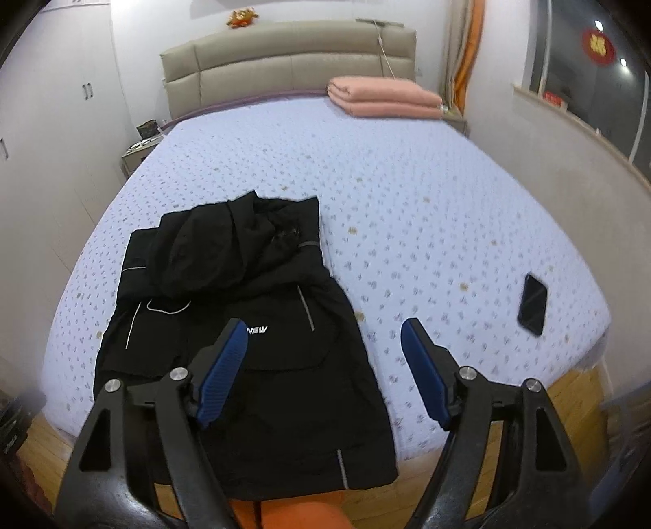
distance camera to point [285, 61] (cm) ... 130
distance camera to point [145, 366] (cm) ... 32
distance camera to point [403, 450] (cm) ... 29
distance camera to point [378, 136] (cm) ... 101
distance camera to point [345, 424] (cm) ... 31
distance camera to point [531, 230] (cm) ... 62
